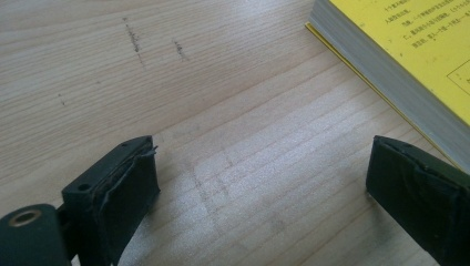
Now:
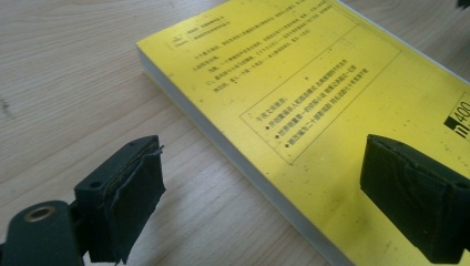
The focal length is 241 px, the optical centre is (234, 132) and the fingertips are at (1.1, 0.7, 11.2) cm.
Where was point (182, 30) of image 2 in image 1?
out of view
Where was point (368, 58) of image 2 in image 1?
out of view
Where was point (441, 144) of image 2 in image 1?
out of view
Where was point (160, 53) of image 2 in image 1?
[346, 2]
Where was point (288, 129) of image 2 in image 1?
out of view
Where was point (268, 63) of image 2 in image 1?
[466, 22]
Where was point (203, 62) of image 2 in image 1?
[394, 15]
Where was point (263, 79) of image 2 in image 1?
[464, 38]
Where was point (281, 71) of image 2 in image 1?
out of view
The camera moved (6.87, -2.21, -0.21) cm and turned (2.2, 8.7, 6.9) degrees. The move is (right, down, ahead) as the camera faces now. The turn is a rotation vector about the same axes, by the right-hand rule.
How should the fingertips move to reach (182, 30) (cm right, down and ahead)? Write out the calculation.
Same point in image 1: out of view, so can't triangulate
Depth by eye: about 13.8 cm
Right of the camera = (x - centre x) * depth / focal length = (182 - 234) * 13.8 / 241 = -3.0 cm
Down from the camera = (y - centre y) * depth / focal length = (30 - 132) * 13.8 / 241 = -5.8 cm
From the fingertips = (right, down, depth) - fingertips = (-3.0, -5.8, 13.8) - (1.1, 0.7, 11.2) = (-4.1, -6.5, 2.6) cm
Between the fingers? no
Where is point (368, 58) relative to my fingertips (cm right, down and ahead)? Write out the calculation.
Same point in image 1: out of view, so can't triangulate
Depth by eye: about 14.9 cm
Right of the camera = (x - centre x) * depth / focal length = (368 - 234) * 14.9 / 241 = 8.3 cm
Down from the camera = (y - centre y) * depth / focal length = (58 - 132) * 14.9 / 241 = -4.6 cm
From the fingertips = (right, down, depth) - fingertips = (8.3, -4.6, 14.9) - (1.1, 0.7, 11.2) = (7.2, -5.3, 3.7) cm
Between the fingers? no
